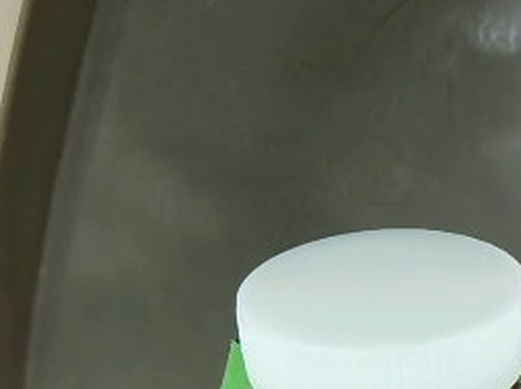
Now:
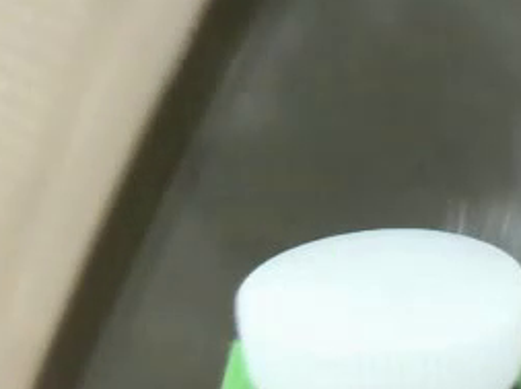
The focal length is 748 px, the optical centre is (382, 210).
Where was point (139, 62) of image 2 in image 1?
out of view
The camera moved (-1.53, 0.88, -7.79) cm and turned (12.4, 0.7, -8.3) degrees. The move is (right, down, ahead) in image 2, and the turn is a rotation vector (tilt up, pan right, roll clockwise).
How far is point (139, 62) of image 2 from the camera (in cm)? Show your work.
Same point in image 1: out of view, so can't triangulate
Depth ~ 33.3 cm
